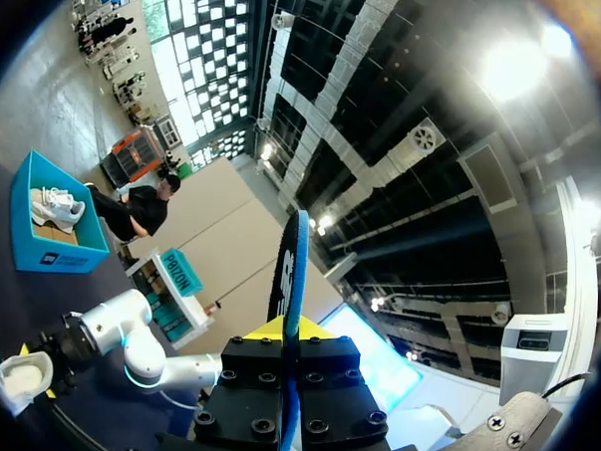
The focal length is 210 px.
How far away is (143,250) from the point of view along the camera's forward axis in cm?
184.4

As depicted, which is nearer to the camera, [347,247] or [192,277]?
[192,277]

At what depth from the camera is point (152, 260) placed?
142.9 centimetres

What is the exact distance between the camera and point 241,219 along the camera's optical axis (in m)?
2.283

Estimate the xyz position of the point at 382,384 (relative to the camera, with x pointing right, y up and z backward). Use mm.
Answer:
(689, -1286, -1262)

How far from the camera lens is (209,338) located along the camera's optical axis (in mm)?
1689

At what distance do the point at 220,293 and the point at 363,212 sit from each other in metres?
5.116

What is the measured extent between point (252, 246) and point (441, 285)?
5.261 meters

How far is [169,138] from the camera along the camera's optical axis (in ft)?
9.392

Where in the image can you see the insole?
[292, 292]

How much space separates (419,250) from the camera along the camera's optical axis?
500.0 cm

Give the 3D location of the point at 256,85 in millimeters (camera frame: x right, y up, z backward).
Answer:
(-1411, 4752, -5843)

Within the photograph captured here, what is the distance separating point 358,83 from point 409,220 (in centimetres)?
348.7

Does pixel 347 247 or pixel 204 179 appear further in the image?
pixel 347 247

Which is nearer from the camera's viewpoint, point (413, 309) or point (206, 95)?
point (206, 95)

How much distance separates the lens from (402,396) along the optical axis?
1115 mm

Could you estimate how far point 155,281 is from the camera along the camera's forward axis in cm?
142.6

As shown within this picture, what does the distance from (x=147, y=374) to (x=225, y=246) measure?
1926 millimetres
